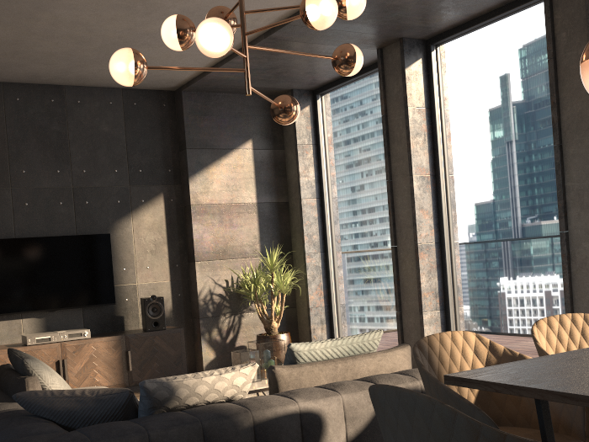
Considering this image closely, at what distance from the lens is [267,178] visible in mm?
8364

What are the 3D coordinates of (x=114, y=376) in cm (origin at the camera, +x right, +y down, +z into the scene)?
(-171, 148, 698)

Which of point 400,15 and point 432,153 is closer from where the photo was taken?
point 400,15

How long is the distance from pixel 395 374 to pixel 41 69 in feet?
16.3

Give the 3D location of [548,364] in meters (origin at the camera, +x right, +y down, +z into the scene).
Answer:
(0.79, 0.45, 2.30)

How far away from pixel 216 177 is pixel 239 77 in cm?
113

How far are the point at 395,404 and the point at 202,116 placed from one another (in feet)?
21.6

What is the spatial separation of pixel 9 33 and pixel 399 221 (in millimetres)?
3582

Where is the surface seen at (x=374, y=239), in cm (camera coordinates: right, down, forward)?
(82, 19, 754)

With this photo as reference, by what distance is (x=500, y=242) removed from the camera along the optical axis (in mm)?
6066

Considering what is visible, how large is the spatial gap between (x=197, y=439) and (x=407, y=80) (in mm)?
4571

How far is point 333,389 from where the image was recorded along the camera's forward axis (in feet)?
10.3

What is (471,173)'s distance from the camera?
633 centimetres

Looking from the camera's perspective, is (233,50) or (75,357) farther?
(75,357)

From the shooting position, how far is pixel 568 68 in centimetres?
513

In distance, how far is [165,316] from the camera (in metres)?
7.31

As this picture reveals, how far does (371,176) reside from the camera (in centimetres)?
755

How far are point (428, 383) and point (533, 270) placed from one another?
11.6 feet

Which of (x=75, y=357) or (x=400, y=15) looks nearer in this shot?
(x=400, y=15)

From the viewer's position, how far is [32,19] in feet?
18.3

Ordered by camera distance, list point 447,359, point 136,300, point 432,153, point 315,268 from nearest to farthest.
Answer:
point 447,359
point 432,153
point 136,300
point 315,268

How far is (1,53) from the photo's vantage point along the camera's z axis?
20.8 ft

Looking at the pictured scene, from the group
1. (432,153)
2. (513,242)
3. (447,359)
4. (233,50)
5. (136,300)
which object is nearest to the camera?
(447,359)
